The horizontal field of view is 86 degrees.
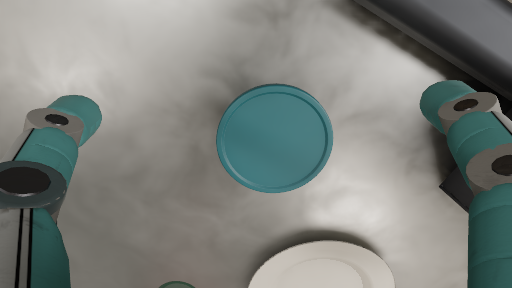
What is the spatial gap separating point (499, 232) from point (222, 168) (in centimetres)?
26.4

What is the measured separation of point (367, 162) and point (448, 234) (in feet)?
0.519

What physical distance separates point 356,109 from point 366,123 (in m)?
0.020

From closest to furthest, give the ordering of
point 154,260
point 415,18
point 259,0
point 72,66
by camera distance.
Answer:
1. point 415,18
2. point 259,0
3. point 72,66
4. point 154,260

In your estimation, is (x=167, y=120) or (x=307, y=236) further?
(x=307, y=236)

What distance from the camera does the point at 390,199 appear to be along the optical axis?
0.329m

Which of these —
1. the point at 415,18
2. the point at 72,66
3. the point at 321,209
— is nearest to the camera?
the point at 415,18

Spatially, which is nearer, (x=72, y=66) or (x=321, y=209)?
(x=72, y=66)

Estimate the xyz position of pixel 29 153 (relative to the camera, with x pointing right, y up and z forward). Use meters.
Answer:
(-0.075, -0.003, 0.091)

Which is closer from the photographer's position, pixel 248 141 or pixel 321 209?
pixel 248 141

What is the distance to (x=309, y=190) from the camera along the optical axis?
32.3 cm

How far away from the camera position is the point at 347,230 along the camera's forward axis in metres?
0.347

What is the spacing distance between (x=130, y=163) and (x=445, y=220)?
384mm

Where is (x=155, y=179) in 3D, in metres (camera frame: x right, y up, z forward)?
(-0.115, -0.041, 0.317)

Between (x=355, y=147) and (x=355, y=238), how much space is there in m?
0.129

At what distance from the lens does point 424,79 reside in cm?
27.2

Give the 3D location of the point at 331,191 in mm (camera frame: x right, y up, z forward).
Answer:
(89, -56, 324)

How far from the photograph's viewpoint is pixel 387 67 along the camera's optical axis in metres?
0.267

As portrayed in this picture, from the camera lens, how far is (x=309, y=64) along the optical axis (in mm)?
266

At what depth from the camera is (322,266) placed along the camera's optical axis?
365mm

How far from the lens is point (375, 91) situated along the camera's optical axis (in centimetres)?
27.7

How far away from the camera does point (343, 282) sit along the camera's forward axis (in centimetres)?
37.7

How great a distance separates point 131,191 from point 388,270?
0.336 meters
